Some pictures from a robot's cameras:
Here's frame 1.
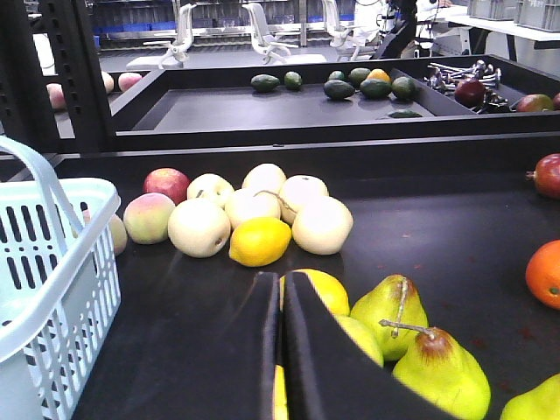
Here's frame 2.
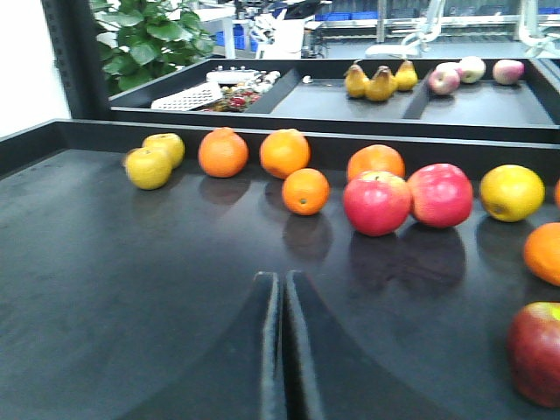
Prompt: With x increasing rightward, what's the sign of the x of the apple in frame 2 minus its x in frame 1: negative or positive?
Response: Positive

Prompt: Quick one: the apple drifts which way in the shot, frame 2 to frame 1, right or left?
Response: Left

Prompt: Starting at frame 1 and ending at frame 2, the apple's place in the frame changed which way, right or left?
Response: Right

